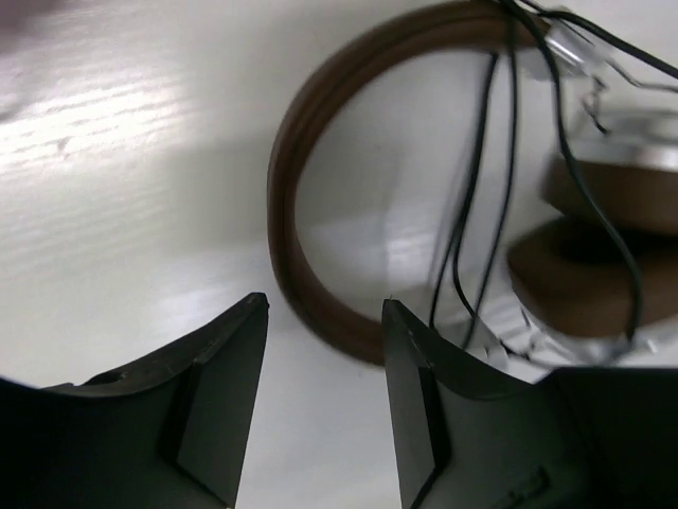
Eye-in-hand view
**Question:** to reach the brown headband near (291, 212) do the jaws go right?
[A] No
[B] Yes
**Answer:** A

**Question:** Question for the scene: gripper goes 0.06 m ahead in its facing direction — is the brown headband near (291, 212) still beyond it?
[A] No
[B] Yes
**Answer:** A

